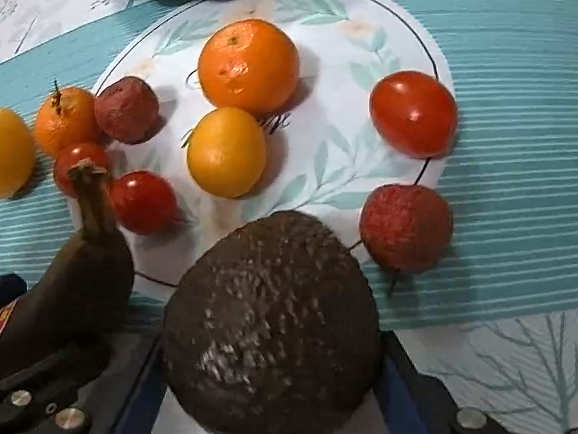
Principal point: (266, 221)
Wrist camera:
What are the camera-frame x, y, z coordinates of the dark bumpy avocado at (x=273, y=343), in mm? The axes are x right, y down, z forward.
(1, 25, 89)

